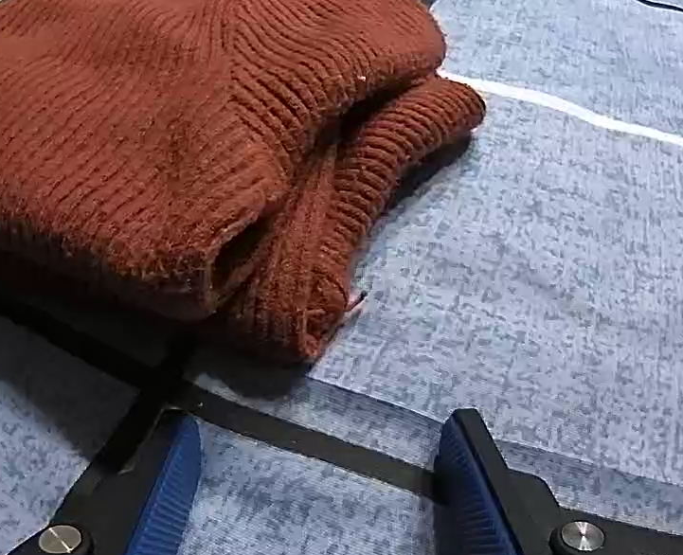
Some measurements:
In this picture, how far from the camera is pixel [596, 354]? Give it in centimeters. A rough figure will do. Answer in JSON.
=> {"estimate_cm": 14}
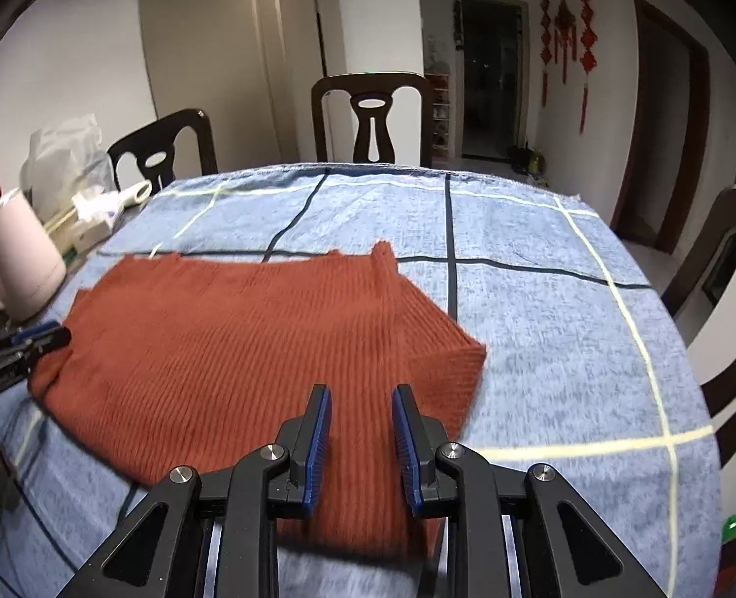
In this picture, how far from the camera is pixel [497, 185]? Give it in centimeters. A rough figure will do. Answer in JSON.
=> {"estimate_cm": 36}
